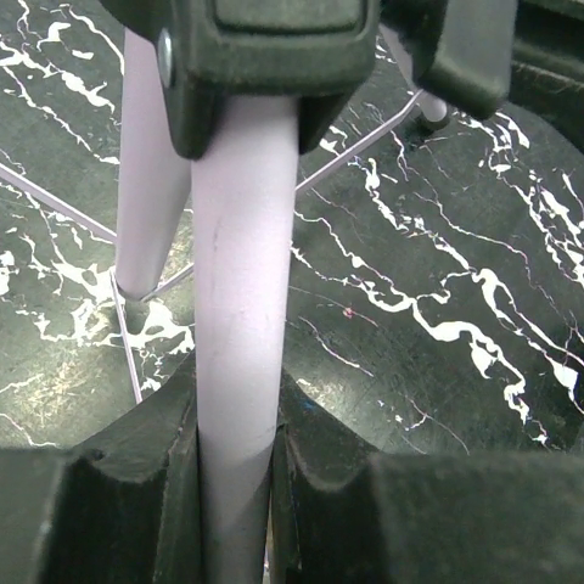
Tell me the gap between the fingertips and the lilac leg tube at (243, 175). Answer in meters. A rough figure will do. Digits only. 0.10
